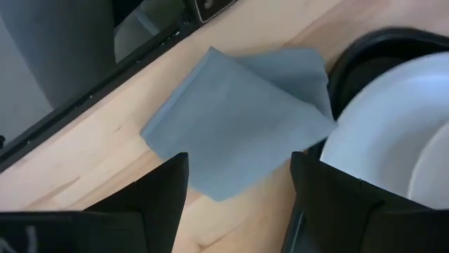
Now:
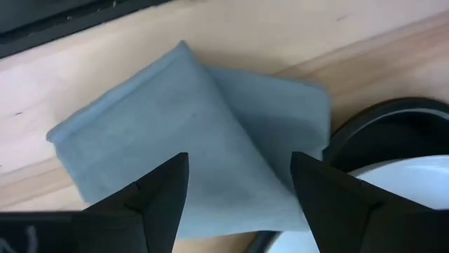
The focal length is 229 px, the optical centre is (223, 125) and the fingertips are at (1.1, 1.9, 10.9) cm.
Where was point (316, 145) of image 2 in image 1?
[322, 82]
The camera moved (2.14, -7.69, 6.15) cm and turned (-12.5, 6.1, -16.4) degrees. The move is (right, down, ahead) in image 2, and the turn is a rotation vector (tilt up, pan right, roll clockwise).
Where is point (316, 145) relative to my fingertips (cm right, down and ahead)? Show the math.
Match in image 1: (322, 82)
Lens distortion: small
With the camera's turn undone = (322, 82) rotated by (12.5, -6.1, 16.4) degrees = (314, 59)
Parallax in y = 59 - 145 = -86 px
Pixels from centre = 59 - 125 = -66 px
Depth = (focal length * move down - pixels from centre * move ahead) / parallax = (229 * (-7.69) - (-66) * 6.15) / (-86) = (-1761.01 - (-405.9)) / (-86) = -1355.11 / (-86) = 15.8 cm
Right of the camera = (x - centre x) * depth / focal length = (316 - 223) * 15.8 / 229 = 6.4 cm
Down from the camera = (y - centre y) * depth / focal length = (145 - 125) * 15.8 / 229 = 1.4 cm
Offset = (right, down, depth) - fingertips = (6.4, 1.4, 15.8) - (1.1, 1.9, 10.9) = (5.3, -0.5, 4.9) cm
Would the fingertips close on that exact spot? no
